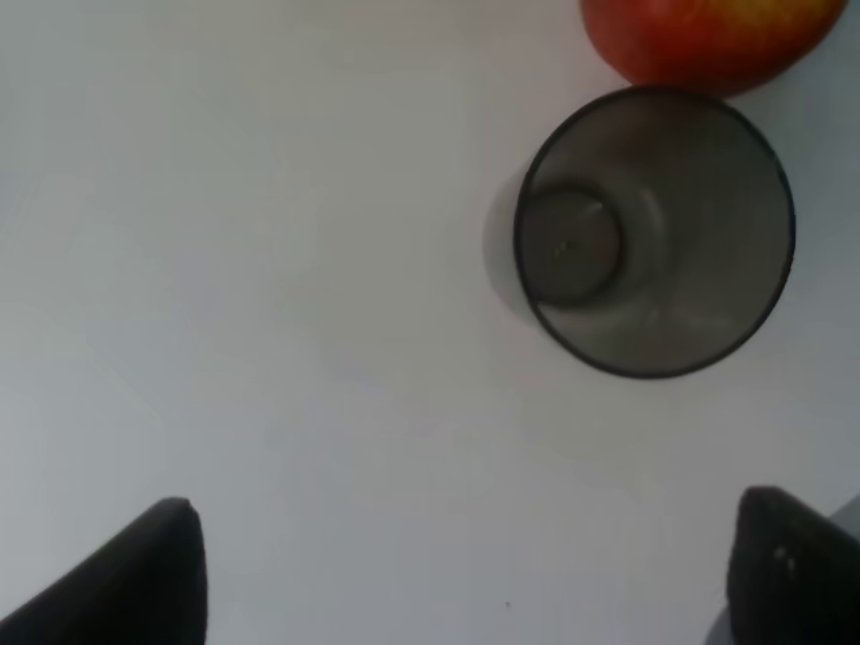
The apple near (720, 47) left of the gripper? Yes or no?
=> no
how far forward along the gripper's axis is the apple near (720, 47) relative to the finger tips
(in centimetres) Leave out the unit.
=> 14.5
